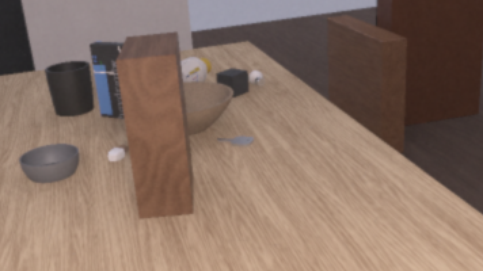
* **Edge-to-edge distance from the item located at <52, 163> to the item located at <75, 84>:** 190 mm
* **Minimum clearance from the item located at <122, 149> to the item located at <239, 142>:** 119 mm
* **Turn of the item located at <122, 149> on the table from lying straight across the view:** 72 deg
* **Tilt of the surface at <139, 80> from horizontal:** 90 deg
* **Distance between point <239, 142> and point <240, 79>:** 224 mm
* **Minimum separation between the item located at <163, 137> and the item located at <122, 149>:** 68 mm
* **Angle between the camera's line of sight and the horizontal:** 21 deg
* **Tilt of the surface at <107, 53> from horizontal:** 90 deg
